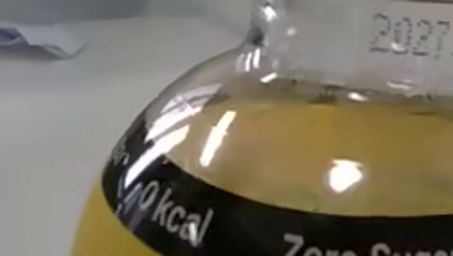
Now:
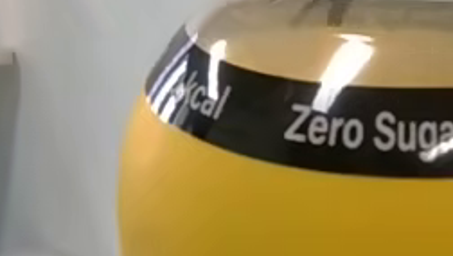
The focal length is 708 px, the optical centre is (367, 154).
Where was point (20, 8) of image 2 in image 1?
out of view
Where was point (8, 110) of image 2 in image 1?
out of view
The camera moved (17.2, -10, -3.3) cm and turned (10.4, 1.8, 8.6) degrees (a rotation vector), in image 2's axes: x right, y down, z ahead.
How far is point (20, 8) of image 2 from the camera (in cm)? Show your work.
Same point in image 1: out of view, so can't triangulate
Estimated depth: about 83.9 cm
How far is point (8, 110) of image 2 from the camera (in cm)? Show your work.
Same point in image 1: out of view, so can't triangulate
Estimated depth: about 89.8 cm
